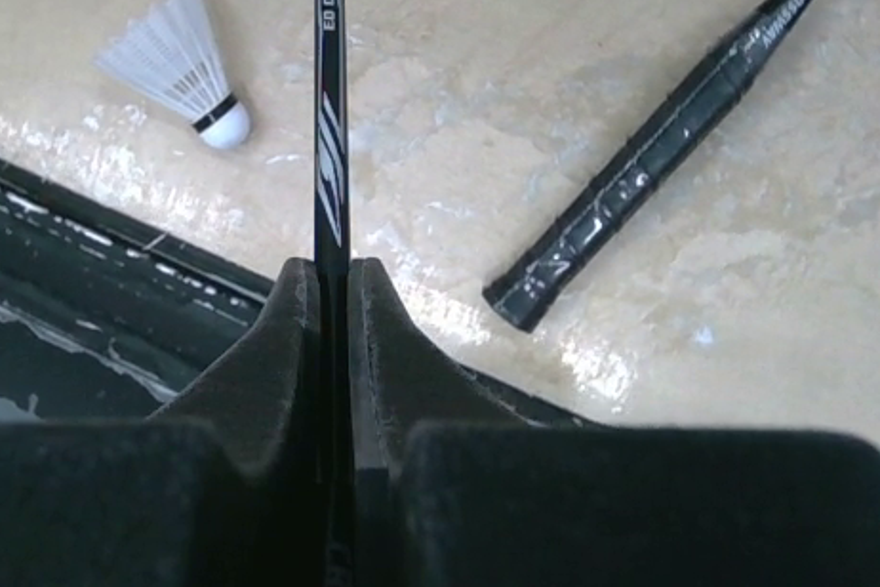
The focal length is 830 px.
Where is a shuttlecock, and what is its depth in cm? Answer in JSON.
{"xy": [164, 58], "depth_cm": 37.9}
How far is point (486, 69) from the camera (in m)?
0.396
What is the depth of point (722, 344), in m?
0.392
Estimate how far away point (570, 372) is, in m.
0.408
